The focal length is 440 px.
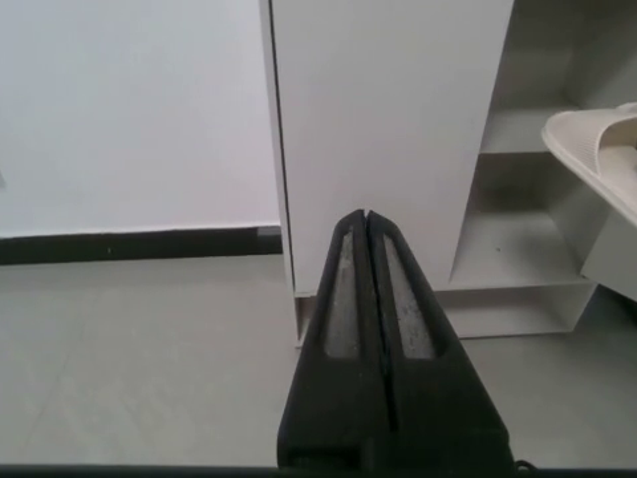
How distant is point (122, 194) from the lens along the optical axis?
0.672 meters

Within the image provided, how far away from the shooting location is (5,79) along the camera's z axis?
1.855 ft

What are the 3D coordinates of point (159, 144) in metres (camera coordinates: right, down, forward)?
(-0.230, -0.137, 0.627)

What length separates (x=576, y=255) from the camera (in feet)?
1.875

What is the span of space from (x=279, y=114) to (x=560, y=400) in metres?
0.513

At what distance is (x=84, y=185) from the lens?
660mm

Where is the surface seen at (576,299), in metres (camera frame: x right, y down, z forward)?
(0.366, 0.086, 0.595)

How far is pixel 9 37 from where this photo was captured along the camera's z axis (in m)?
0.538

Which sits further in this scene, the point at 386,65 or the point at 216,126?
the point at 216,126

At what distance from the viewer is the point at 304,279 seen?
0.515m

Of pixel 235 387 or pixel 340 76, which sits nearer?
pixel 340 76

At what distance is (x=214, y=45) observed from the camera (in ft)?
1.809

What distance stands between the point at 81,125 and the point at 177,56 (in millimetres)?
174

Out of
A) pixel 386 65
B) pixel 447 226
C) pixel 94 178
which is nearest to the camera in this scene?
pixel 386 65

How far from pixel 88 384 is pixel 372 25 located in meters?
0.562

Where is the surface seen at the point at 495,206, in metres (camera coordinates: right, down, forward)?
(0.273, -0.050, 0.657)

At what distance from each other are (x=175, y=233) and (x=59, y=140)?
0.210m

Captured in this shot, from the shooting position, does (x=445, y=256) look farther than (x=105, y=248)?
No

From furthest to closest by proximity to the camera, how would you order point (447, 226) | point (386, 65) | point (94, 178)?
point (94, 178) → point (447, 226) → point (386, 65)

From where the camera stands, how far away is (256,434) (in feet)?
1.723

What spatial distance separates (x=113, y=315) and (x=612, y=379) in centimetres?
73.3

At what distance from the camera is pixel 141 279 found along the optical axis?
0.712m

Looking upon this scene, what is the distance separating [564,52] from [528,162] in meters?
0.165
